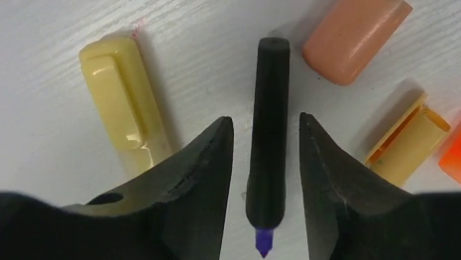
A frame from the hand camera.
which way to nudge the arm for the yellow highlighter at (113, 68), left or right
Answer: left
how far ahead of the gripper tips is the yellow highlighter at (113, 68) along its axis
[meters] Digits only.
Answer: 0.018
